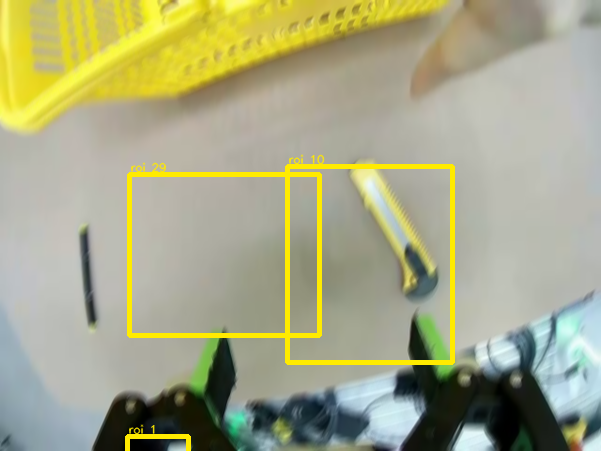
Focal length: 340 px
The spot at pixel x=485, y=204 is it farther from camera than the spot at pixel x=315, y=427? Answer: No
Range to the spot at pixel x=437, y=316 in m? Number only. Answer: 0.330
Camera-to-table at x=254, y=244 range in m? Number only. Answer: 0.331
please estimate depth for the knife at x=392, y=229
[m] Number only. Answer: 0.309
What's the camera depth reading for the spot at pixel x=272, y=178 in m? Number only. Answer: 0.315
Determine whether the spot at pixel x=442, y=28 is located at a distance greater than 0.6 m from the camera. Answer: No
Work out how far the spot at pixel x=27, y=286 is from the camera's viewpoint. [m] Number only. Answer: 0.378
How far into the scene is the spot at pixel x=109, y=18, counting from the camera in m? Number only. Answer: 0.223
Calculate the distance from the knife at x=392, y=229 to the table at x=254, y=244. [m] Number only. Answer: 0.133
